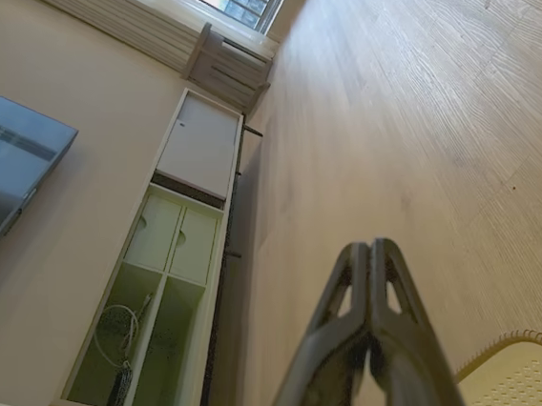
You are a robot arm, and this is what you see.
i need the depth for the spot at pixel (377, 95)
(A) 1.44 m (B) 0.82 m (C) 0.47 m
A
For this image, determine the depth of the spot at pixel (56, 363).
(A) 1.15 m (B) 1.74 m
B
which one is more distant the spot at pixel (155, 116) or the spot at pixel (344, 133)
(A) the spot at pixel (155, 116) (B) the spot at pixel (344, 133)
A
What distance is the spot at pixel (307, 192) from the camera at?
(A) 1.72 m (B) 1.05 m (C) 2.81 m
A
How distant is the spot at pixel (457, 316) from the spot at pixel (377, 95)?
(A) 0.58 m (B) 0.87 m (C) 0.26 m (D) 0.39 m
B
